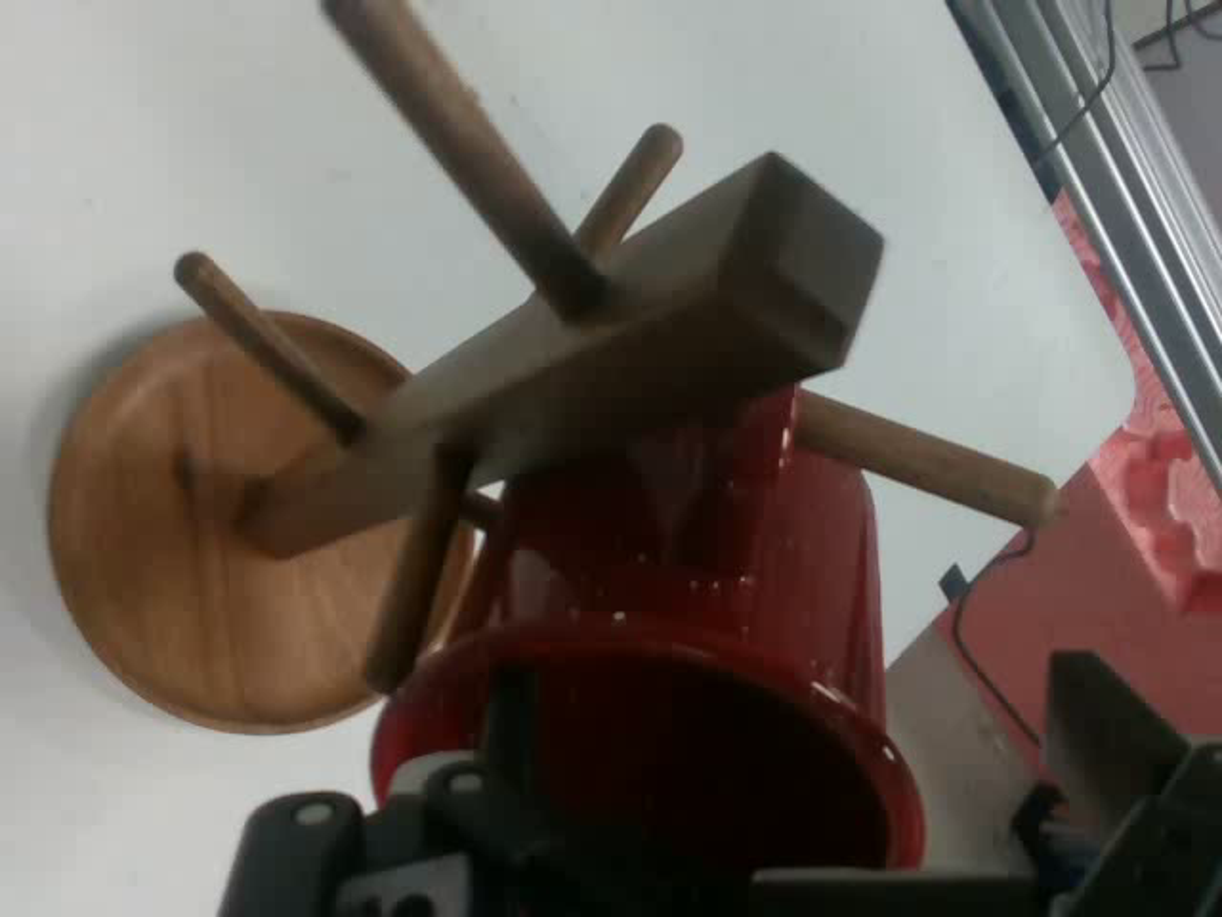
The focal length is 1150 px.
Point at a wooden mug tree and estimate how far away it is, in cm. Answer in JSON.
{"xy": [631, 344], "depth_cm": 16.7}
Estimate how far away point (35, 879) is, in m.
0.368
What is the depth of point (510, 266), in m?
0.494
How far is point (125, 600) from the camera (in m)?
0.387
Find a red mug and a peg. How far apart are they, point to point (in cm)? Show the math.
Red mug: at (743, 553), depth: about 20.4 cm
Peg: at (928, 465), depth: about 19.0 cm
Offset across the image: about 3.3 cm
Depth offset = 20.4 - 19.0 = 1.4 cm
Distance = sqrt(offset across the image^2 + depth offset^2) = sqrt(3.3^2 + 1.4^2) = 3.6 cm
